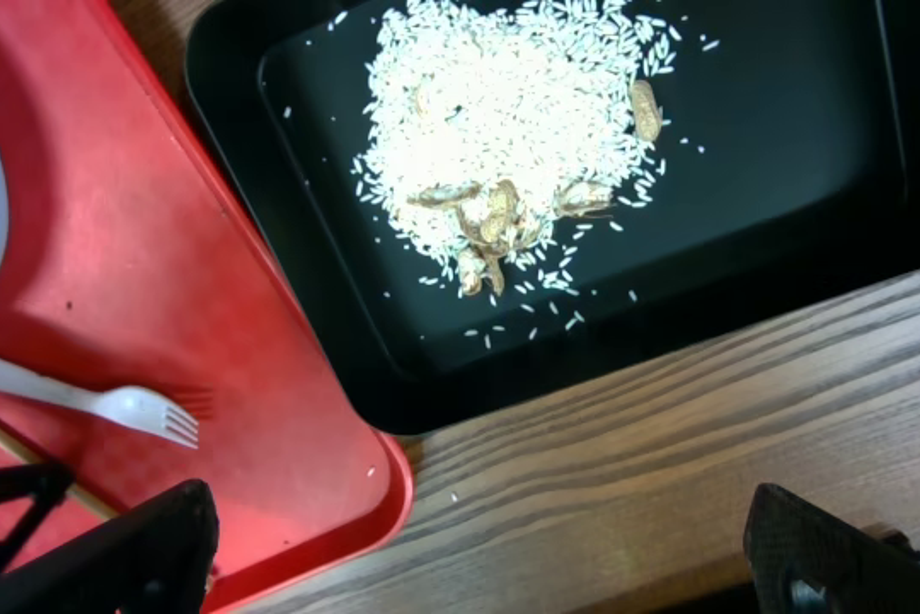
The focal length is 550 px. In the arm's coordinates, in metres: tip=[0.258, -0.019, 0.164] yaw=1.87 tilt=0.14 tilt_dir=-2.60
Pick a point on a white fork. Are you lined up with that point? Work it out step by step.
White fork: pixel (132, 406)
Where the gripper would land: (494, 274)
Offset right in the image ≈ -0.190 m
Offset up in the image ≈ -0.074 m
Image right, in the arm's axes = (cos(yaw), sin(yaw)) = (cos(1.87), sin(1.87)) = (-0.295, 0.956)
Image up, in the arm's axes = (-sin(yaw), cos(yaw)) = (-0.956, -0.295)
Move = offset right × image right + offset up × image up = -0.190 × (-0.295, 0.956) + (-0.074) × (-0.956, -0.295) = (0.127, -0.160) m
Target = tip + move = (0.258, -0.019) + (0.127, -0.160) = (0.385, -0.179) m
Distance to move = √(0.127² + (-0.160)²) = 0.204 m
Lined up (within 0.02 m)? 0.204 ≥ 0.02, so no
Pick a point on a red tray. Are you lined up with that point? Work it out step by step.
Red tray: pixel (138, 297)
Where the gripper would land: (494, 274)
Offset right in the image ≈ -0.179 m
Offset up in the image ≈ -0.016 m
Image right, in the arm's axes = (cos(yaw), sin(yaw)) = (cos(1.87), sin(1.87)) = (-0.295, 0.956)
Image up, in the arm's axes = (-sin(yaw), cos(yaw)) = (-0.956, -0.295)
Move = offset right × image right + offset up × image up = -0.179 × (-0.295, 0.956) + (-0.016) × (-0.956, -0.295) = (0.068, -0.166) m
Target = tip + move = (0.258, -0.019) + (0.068, -0.166) = (0.326, -0.185) m
Distance to move = √(0.068² + (-0.166)²) = 0.179 m
Lined up (within 0.02 m)? 0.179 ≥ 0.02, so no
